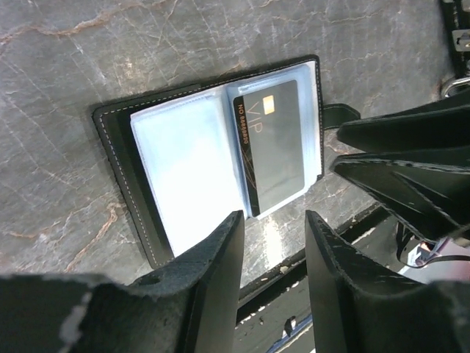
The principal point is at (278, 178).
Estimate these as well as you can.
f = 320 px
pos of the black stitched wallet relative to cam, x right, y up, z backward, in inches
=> (-1.5, 0.8, -7.6)
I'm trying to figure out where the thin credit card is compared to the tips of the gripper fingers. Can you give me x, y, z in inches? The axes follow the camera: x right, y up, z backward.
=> (-0.2, 2.5, -2.2)
